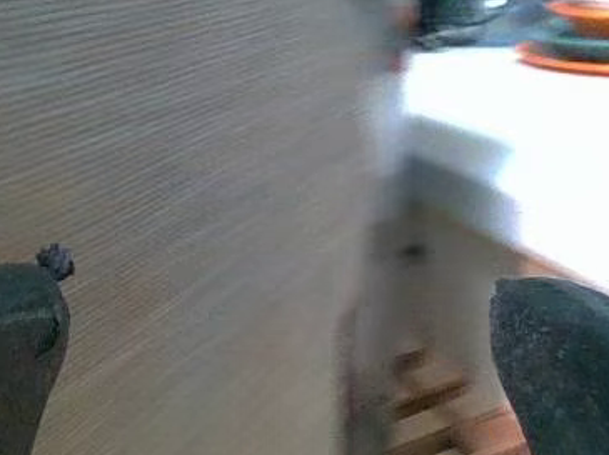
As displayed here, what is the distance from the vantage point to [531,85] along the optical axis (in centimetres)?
83.8

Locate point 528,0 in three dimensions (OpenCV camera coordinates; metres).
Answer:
(0.290, -0.297, 0.924)

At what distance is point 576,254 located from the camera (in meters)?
0.414

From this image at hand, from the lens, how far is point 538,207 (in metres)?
0.442

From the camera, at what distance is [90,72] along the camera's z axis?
128mm

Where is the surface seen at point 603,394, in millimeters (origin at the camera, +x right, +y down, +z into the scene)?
(32, 18, 77)

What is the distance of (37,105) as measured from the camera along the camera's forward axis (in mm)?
116

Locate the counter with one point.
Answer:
[558, 144]

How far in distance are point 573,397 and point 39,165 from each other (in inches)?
3.60

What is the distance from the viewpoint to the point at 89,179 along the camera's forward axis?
0.131 m

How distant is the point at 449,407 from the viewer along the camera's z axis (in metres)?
0.522

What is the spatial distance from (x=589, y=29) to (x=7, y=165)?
0.924 meters

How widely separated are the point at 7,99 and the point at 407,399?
469 millimetres

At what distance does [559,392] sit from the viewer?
8.6cm

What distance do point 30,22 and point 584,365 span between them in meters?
0.099
